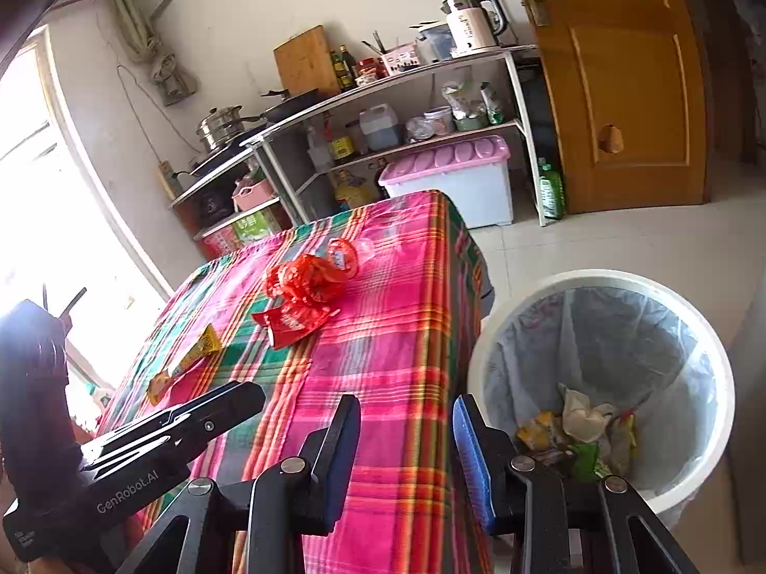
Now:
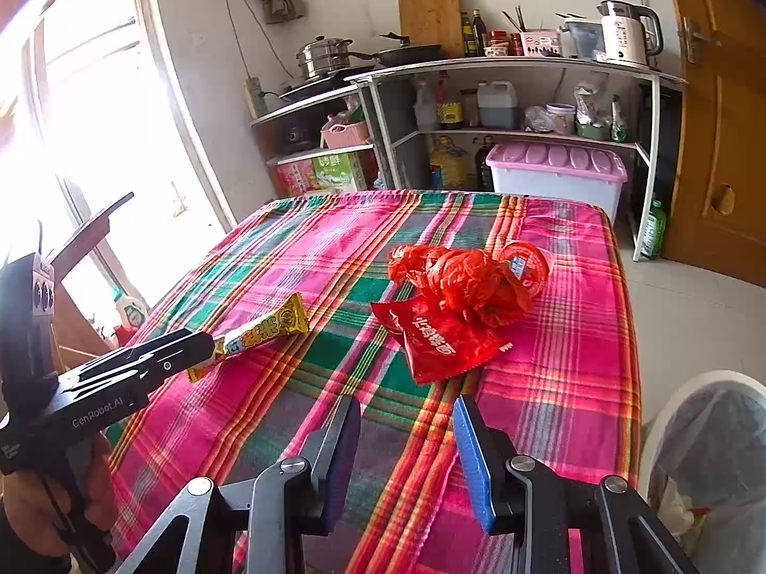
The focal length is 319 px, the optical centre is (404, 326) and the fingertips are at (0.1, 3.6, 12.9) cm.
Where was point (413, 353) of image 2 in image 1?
[274, 335]
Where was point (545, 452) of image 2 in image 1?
[358, 368]
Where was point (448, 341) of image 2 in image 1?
[301, 322]
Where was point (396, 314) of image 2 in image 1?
[268, 317]
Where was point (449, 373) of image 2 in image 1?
[295, 339]
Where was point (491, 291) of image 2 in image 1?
[309, 277]
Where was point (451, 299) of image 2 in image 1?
[294, 293]
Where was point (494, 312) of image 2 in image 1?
[318, 291]
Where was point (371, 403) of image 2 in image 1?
[256, 374]
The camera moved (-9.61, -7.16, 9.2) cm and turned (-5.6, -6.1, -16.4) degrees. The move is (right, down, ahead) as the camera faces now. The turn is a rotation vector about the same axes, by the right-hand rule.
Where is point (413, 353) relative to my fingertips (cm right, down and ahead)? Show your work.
Same point in image 1: (274, 335)
Lens distortion: too large to triangulate
Depth by eye ~ 21.4 cm
Right of the camera = (x - centre x) * depth / focal length = (413 - 404) * 21.4 / 319 = 0.6 cm
Down from the camera = (y - centre y) * depth / focal length = (353 - 326) * 21.4 / 319 = 1.8 cm
From the fingertips = (right, down, depth) - fingertips = (0.6, 1.8, 21.4) - (0.1, 3.6, 12.9) = (0.5, -1.8, 8.5) cm
Would closing now pinch that exact spot? no
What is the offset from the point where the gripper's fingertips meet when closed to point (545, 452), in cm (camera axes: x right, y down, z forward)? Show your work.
Same point in image 1: (358, 368)
Lens distortion: too large to triangulate
Depth by eye ~ 16.1 cm
Right of the camera ~ 8.2 cm
Down from the camera ~ 7.3 cm
From the fingertips = (right, down, depth) - fingertips = (8.2, 7.3, 16.1) - (0.1, 3.6, 12.9) = (8.1, 3.7, 3.2) cm
Would closing now pinch that exact spot? no
